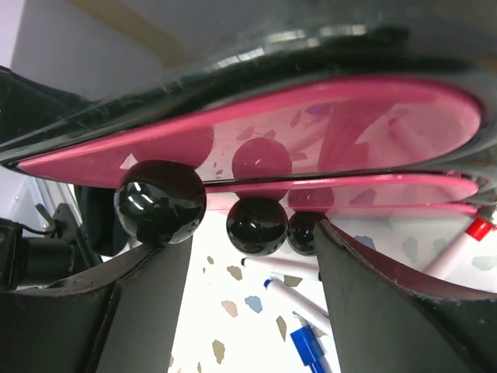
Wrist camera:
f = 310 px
you're the gripper. is the blue cap at (304, 339) less than 300 millimetres from your fingertips?
Answer:
yes
What distance separates the red-capped marker from the camera?
Answer:
180 millimetres.
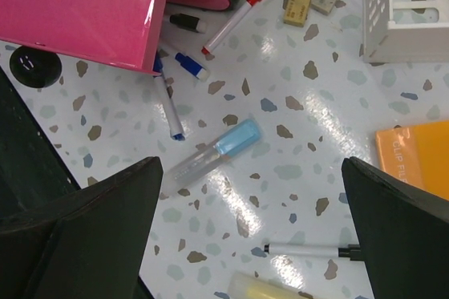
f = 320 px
you're the gripper. is the blue cap at (245, 134) less than 340 millimetres from your fingertips?
Answer:
yes
What distance separates the yellow highlighter from the camera?
Answer:
314 millimetres.
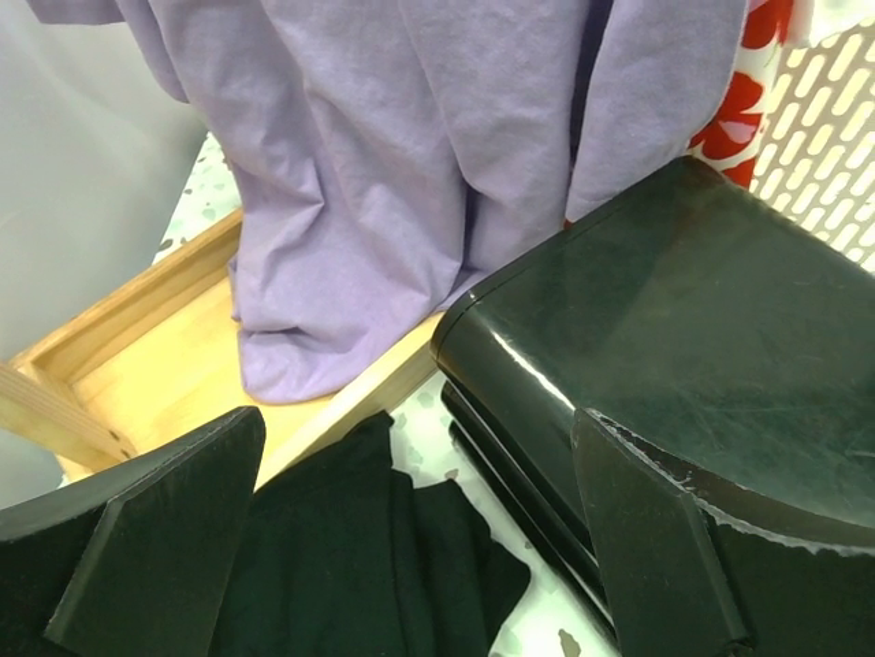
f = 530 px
you're the gripper. is the black cloth at (360, 564) less than 80 millimetres from your fingertips?
Answer:
no
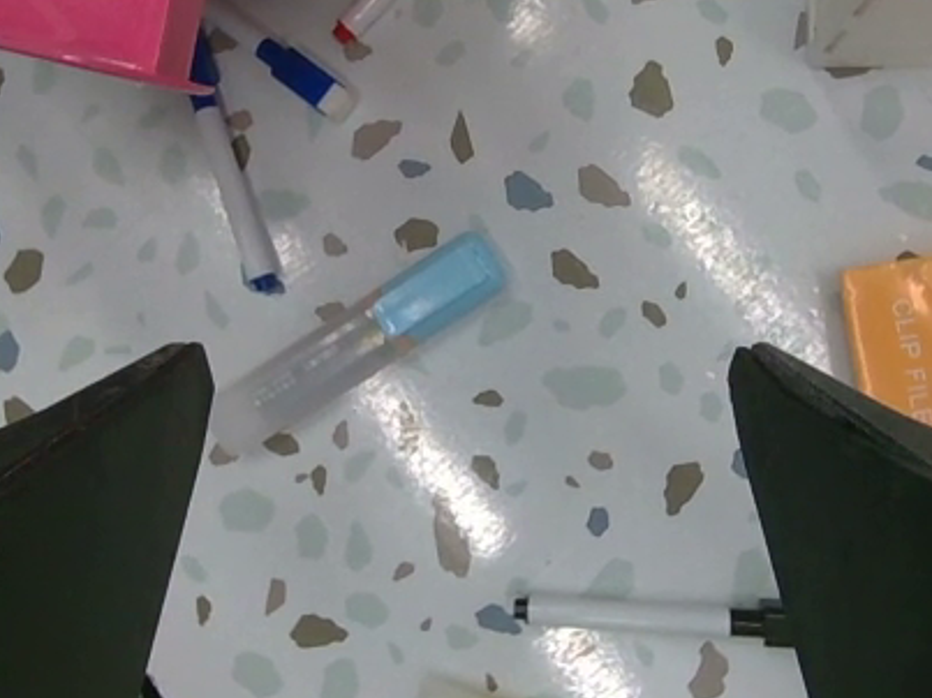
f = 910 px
you're the gripper. is the blue cap at (463, 276) less than 300 millimetres from your fingertips?
Answer:
yes
